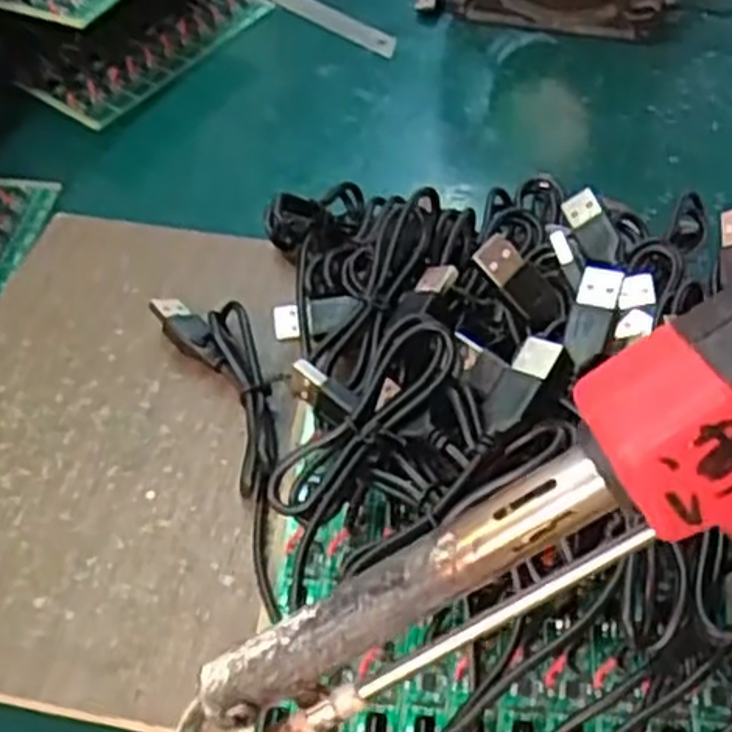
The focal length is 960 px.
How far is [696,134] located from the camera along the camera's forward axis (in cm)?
48.1

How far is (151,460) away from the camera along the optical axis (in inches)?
12.81

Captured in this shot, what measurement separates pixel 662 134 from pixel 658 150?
0.54 inches

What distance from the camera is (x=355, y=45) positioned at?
540 mm

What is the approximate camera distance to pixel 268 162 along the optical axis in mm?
484

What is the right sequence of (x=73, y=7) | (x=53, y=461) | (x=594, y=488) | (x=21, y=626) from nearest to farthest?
(x=594, y=488) → (x=21, y=626) → (x=53, y=461) → (x=73, y=7)

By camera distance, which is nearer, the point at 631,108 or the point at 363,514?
the point at 363,514

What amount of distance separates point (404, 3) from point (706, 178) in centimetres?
21.2

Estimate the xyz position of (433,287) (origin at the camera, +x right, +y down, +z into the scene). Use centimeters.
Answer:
(2.2, -2.6, 31.4)

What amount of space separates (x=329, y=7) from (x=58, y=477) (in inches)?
13.85

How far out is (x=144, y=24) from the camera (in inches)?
21.73

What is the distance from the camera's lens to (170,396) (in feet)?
1.128

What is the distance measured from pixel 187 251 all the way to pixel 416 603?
25.4cm

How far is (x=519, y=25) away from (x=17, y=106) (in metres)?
0.277

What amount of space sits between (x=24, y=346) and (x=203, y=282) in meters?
0.070

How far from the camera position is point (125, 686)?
0.899 feet

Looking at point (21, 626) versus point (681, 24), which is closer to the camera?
point (21, 626)

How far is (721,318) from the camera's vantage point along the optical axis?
15.9 cm

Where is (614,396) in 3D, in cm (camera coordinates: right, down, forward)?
(4.2, 0.5, 16.1)

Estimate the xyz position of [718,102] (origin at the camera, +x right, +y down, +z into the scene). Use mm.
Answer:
(185, -138, 497)

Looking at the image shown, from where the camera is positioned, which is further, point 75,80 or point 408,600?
point 75,80

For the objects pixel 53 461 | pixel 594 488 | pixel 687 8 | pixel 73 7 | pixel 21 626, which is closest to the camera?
pixel 594 488

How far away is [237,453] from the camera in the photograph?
0.326 metres
